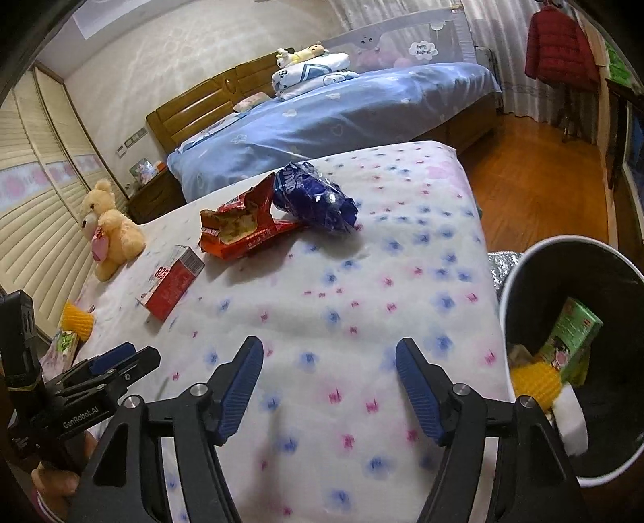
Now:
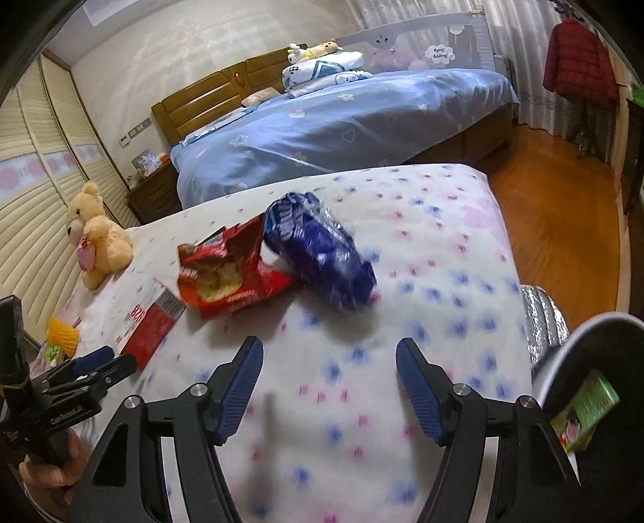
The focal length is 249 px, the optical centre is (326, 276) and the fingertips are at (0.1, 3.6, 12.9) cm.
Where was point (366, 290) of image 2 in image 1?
[351, 216]
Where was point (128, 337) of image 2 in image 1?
[152, 291]
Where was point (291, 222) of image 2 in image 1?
[293, 181]
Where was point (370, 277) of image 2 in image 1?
[353, 207]
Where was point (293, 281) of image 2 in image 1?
[296, 226]
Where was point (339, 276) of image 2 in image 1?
[329, 205]
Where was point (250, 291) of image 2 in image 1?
[264, 230]
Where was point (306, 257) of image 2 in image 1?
[305, 200]
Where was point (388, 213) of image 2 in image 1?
[368, 177]
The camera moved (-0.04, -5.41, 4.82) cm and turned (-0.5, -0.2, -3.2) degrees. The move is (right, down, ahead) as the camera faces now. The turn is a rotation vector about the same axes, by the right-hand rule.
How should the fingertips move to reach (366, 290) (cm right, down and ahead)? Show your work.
Same point in image 1: (351, 216)
Lens distortion: small
Without the rotation = (351, 216) rotated by (0.5, 0.2, 3.2) degrees = (355, 215)
Shift in y = 215 - 290 = -75 px
Pixels from centre = 215 - 276 = -61 px
Depth = (focal length * move down - pixels from centre * move ahead) / shift = (249 * (-5.41) - (-61) * 4.82) / (-75) = (-1347.09 - (-294.02)) / (-75) = -1053.07 / (-75) = 14.0 cm
Right of the camera = (x - centre x) * depth / focal length = (366 - 326) * 14.0 / 249 = 2.2 cm
Down from the camera = (y - centre y) * depth / focal length = (290 - 276) * 14.0 / 249 = 0.8 cm
Offset = (right, down, depth) - fingertips = (2.2, 0.8, 14.0) - (0.1, 3.6, 12.9) = (2.1, -2.8, 1.1) cm
Would closing now pinch that exact spot? no
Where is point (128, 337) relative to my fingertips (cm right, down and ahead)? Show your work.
Same point in image 1: (152, 291)
Lens distortion: too large to triangulate
Estimated depth ~ 17.2 cm
Right of the camera ~ -18.5 cm
Down from the camera ~ 5.6 cm
Offset = (right, down, depth) - fingertips = (-18.5, 5.6, 17.2) - (0.1, 3.6, 12.9) = (-18.6, 2.0, 4.3) cm
Would closing now pinch that exact spot? no
